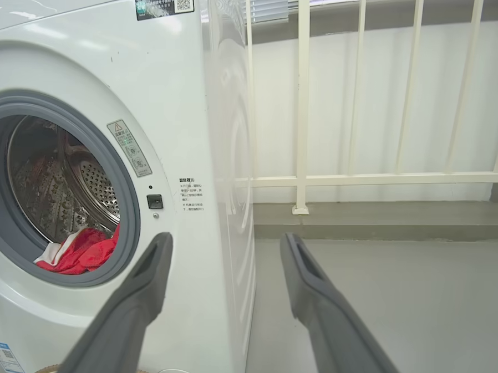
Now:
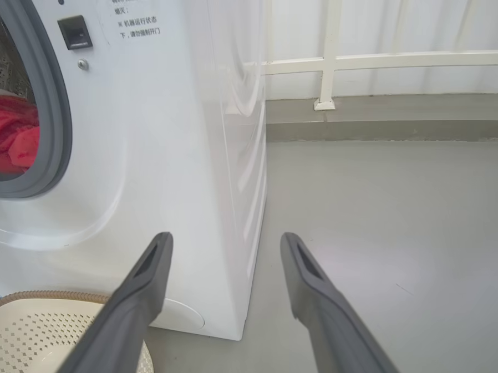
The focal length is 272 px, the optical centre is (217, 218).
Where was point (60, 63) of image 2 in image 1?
[141, 214]
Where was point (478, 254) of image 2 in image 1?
[429, 336]
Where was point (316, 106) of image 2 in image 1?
[294, 211]
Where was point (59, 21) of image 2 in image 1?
[147, 195]
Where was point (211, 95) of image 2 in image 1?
[224, 234]
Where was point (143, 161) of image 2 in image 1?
[182, 268]
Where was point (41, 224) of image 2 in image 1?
[91, 307]
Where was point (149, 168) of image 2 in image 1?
[185, 272]
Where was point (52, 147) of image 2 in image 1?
[120, 256]
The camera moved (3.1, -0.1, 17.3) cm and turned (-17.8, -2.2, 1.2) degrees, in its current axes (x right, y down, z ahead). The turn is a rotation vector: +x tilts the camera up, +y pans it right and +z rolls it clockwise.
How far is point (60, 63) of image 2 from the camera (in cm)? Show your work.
Same point in image 1: (141, 214)
Lens distortion: small
With the camera's turn undone = (141, 214) rotated by (17.8, 2.2, -1.2) degrees = (147, 128)
Disparity in x = 147 - 60 = 87 px
Pixels from centre = 147 - 217 = -70 px
Depth = (focal length * move right - pixels from centre * move ahead) / disparity = (272 * 3.1 - (-70) * 17.3) / 87 = (843.2 - (-1211)) / 87 = 2054.2 / 87 = 23.6 cm
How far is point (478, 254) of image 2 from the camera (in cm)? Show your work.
Same point in image 1: (429, 336)
Lens distortion: too large to triangulate
Depth ~ 55.7 cm
